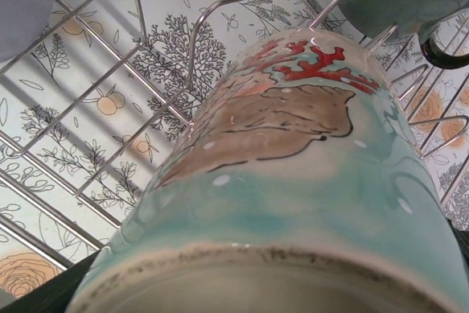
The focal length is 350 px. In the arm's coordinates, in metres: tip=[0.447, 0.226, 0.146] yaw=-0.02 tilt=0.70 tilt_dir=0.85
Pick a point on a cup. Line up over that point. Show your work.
Cup: pixel (285, 227)
Going straight down, the gripper lands at: (290, 254)
Error right in the image ≈ -0.020 m
Error up in the image ≈ 0.016 m
Image right, in the arm's axes = (cos(yaw), sin(yaw)) = (cos(-0.02), sin(-0.02)) = (1.000, -0.020)
Image up, in the arm's axes = (-sin(yaw), cos(yaw)) = (0.020, 1.000)
Move = error right × image right + error up × image up = -0.020 × (1.000, -0.020) + 0.016 × (0.020, 1.000) = (-0.020, 0.016) m
Goal = tip + move = (0.447, 0.226) + (-0.020, 0.016) = (0.427, 0.242) m
Distance to move = √((-0.020)² + 0.016²) = 0.026 m
Lined up before moving (within 0.02 m)? 0.026 ≥ 0.02, so no
